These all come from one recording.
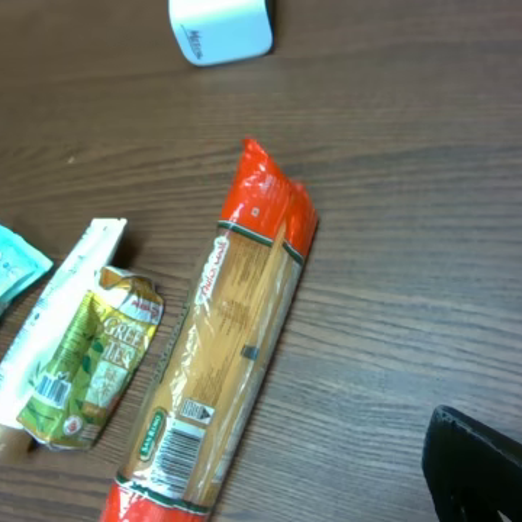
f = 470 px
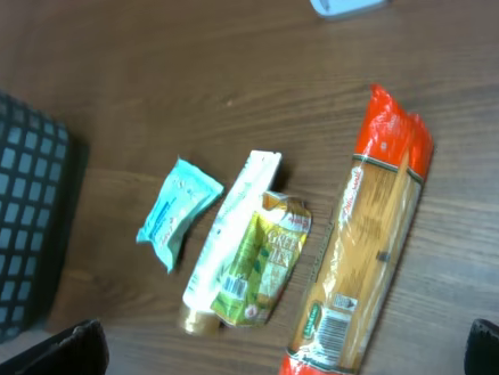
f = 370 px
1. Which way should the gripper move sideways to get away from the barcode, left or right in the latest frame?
left
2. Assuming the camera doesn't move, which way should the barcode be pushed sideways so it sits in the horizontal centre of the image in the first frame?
right
